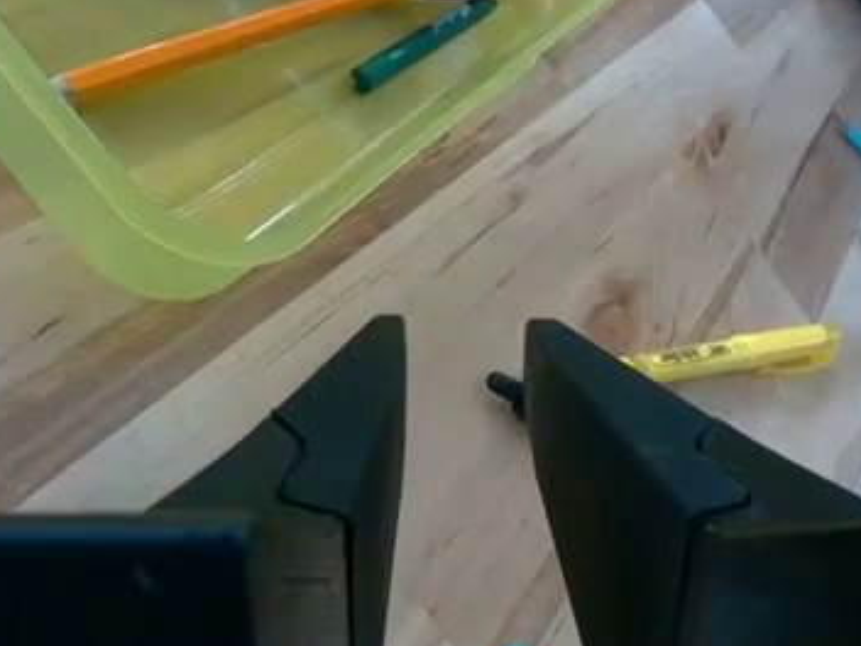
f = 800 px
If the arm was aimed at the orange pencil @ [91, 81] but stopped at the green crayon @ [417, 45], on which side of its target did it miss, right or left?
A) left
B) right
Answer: B)
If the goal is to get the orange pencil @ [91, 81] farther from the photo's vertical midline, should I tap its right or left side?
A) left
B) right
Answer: B)
